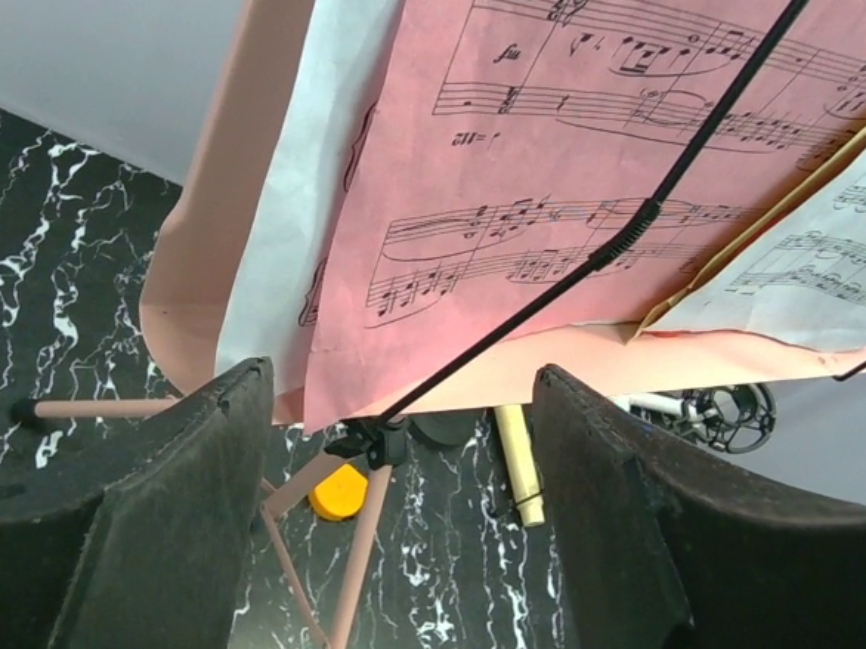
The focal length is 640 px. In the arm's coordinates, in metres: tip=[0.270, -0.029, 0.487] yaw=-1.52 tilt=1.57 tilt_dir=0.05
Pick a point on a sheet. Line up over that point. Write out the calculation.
Sheet: at (575, 43)
Going straight down, the gripper lands at: (327, 440)
Error right in the picture ≈ 0.000 m
Error up in the picture ≈ 0.043 m
Picture right, in the arm's axes = (cos(yaw), sin(yaw)) = (cos(-1.52), sin(-1.52)) = (0.051, -0.999)
Picture up, in the arm's axes = (-sin(yaw), cos(yaw)) = (0.999, 0.051)
Move = error right × picture right + error up × picture up = 0.000 × (0.051, -0.999) + 0.043 × (0.999, 0.051) = (0.043, 0.002) m
Target = tip + move = (0.270, -0.029) + (0.043, 0.002) = (0.313, -0.027) m
Distance to move = √(0.043² + 0.002²) = 0.043 m
Lined up to begin with (within 0.02 m)? 0.043 ≥ 0.02, so no
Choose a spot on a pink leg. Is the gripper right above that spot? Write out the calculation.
Pink leg: at (380, 478)
Going straight down, the gripper lands at: (327, 440)
Error right in the picture ≈ 0.135 m
Error up in the picture ≈ 0.101 m, after correcting for the viewing angle (in raw pixels, the point is below the landing spot)
Picture right, in the arm's axes = (cos(yaw), sin(yaw)) = (cos(-1.52), sin(-1.52)) = (0.051, -0.999)
Picture up, in the arm's axes = (-sin(yaw), cos(yaw)) = (0.999, 0.051)
Move = error right × picture right + error up × picture up = 0.135 × (0.051, -0.999) + 0.101 × (0.999, 0.051) = (0.108, -0.130) m
Target = tip + move = (0.270, -0.029) + (0.108, -0.130) = (0.378, -0.159) m
Distance to move = √(0.108² + (-0.130)²) = 0.169 m
Lined up (within 0.02 m)? 0.169 ≥ 0.02, so no
